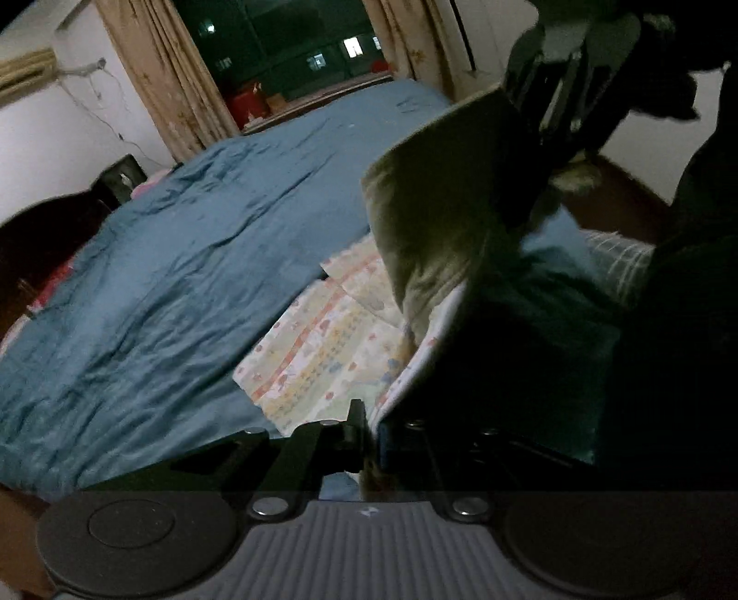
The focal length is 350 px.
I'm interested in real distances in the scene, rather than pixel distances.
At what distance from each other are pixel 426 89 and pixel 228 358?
48.74 inches

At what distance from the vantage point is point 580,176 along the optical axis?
0.13 metres

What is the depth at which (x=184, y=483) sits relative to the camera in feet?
0.20

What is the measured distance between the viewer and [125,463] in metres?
0.34

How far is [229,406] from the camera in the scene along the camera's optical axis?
0.35m

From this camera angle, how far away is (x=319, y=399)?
297mm

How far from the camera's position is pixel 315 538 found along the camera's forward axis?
5.1cm

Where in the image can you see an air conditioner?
(23, 74)

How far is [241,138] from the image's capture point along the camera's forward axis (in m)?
1.25

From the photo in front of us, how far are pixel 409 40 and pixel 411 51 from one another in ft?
0.26

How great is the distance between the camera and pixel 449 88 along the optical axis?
1.79 m

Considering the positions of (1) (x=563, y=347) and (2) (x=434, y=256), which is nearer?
(2) (x=434, y=256)

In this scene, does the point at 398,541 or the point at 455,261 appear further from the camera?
the point at 455,261

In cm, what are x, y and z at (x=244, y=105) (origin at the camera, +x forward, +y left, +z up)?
(208.9, 95.3, 168.9)

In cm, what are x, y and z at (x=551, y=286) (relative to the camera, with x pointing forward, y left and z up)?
(29.9, -17.8, 3.8)

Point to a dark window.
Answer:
(286, 46)

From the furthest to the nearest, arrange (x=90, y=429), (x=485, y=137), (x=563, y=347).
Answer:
(x=90, y=429) → (x=563, y=347) → (x=485, y=137)

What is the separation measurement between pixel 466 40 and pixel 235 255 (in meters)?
1.70

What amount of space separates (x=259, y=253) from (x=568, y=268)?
1.582 feet
